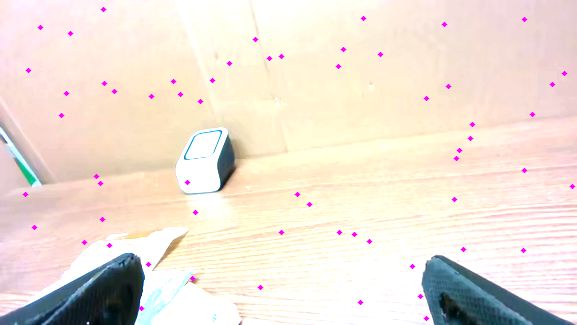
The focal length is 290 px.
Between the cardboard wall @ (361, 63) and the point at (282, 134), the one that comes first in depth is the cardboard wall @ (361, 63).
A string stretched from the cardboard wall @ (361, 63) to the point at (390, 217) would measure 31 cm.
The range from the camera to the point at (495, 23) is 48 cm.
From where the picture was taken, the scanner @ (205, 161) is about 56 cm away.
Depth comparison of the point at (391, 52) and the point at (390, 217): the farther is the point at (391, 52).
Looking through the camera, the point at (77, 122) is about 76 cm away.
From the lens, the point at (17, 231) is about 62 cm away.
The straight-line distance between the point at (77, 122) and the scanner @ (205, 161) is 46 cm.
